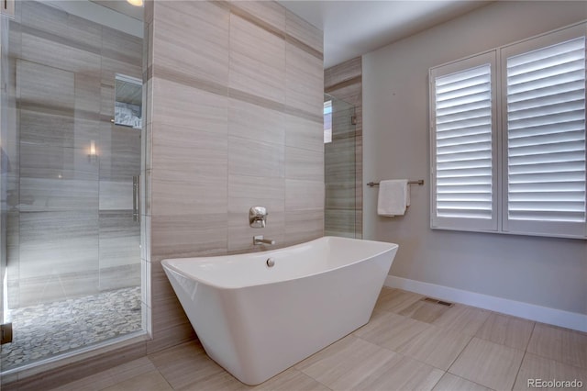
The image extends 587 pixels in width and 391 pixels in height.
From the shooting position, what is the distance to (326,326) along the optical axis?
68.5 inches

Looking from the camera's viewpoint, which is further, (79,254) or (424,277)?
(424,277)

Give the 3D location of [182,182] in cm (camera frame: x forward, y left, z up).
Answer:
(185, 73, 9)

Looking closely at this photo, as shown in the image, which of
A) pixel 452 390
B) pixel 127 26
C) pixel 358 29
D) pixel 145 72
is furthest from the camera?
pixel 358 29

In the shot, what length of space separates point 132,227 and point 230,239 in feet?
3.18

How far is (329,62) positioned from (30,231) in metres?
3.49

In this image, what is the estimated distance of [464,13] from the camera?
2.58m

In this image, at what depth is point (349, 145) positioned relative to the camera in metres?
3.43

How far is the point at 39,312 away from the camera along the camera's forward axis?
6.39 ft

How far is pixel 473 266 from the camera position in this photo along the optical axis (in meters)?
2.54

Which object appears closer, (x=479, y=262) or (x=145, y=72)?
(x=145, y=72)

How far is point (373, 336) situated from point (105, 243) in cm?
241

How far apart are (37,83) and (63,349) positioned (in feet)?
6.45

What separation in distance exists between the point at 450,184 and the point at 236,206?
77.8 inches

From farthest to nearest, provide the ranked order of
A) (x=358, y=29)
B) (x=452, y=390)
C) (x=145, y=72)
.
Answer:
(x=358, y=29)
(x=145, y=72)
(x=452, y=390)

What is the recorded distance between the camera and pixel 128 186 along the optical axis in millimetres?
2648

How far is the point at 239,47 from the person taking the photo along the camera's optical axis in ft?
7.22

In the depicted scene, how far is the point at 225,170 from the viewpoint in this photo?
6.81 ft

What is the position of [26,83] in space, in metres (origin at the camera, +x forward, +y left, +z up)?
(2.11, 2.02, 0.84)

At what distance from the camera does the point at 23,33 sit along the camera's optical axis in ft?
6.90

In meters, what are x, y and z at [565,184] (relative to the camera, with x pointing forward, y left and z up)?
(2.04, -1.98, 0.08)

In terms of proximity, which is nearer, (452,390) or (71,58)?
(452,390)

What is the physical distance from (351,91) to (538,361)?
3.01 m
